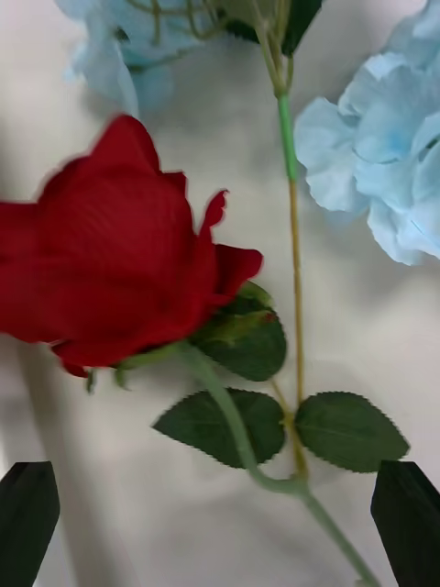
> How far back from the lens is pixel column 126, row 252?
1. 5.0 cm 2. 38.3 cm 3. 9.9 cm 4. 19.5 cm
3. 9.9 cm
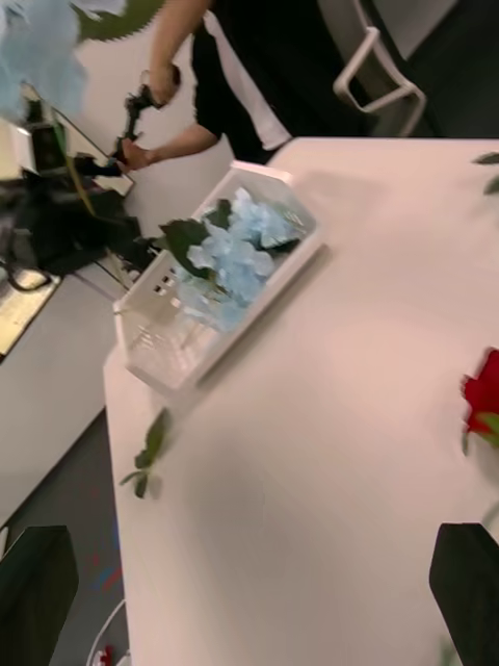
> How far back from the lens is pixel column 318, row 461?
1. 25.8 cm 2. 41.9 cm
2. 41.9 cm
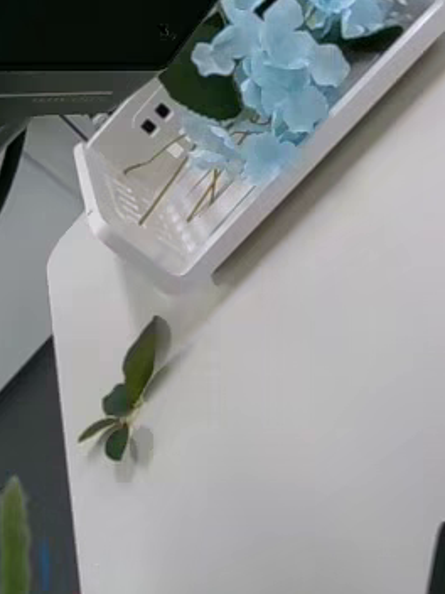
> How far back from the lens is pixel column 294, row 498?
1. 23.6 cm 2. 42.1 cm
2. 42.1 cm
